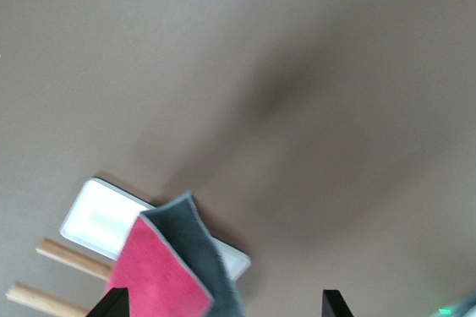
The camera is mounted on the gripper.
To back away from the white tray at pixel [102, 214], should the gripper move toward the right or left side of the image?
right

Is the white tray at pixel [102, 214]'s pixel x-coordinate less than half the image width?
yes

